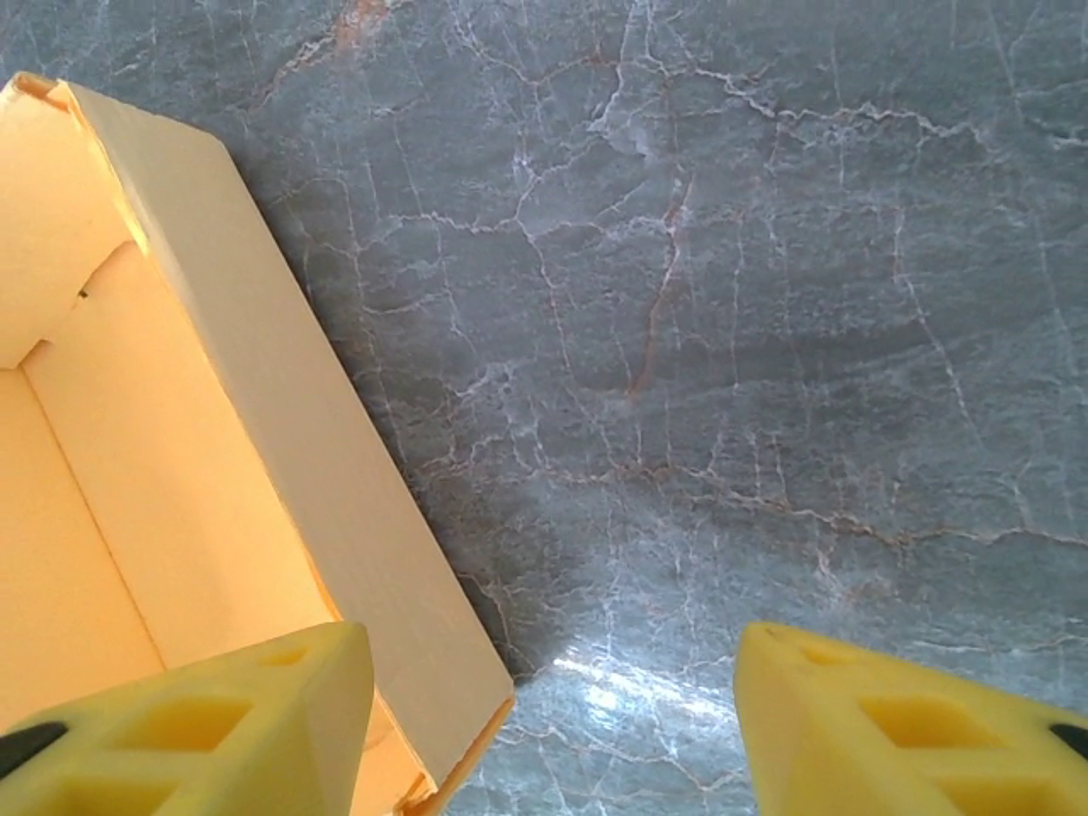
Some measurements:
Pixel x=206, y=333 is 4 cm above the work surface.
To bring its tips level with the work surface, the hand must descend 4 cm.
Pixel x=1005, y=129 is 0 cm above the work surface.
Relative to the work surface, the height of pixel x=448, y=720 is 3 cm.
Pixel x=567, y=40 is 0 cm above the work surface.
